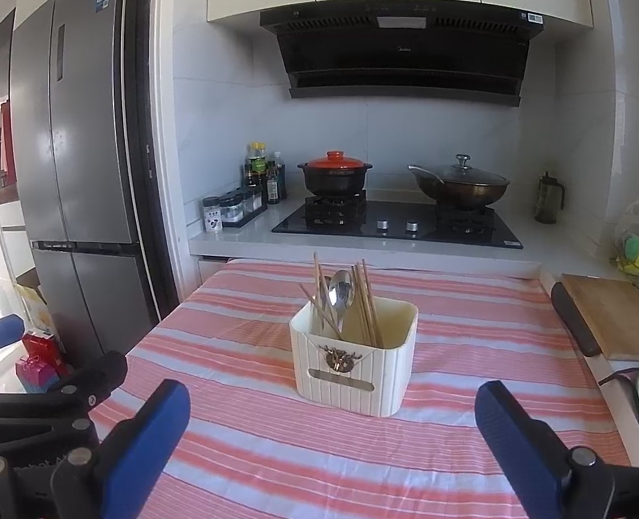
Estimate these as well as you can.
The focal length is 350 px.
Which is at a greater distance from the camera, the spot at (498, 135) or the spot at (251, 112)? The spot at (251, 112)
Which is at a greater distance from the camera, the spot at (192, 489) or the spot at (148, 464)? The spot at (192, 489)
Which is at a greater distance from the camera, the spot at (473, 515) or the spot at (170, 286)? The spot at (170, 286)
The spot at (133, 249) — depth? About 105.6 centimeters
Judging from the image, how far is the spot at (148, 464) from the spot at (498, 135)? About 147.4 centimeters
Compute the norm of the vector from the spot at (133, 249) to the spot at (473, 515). About 115.1 centimeters
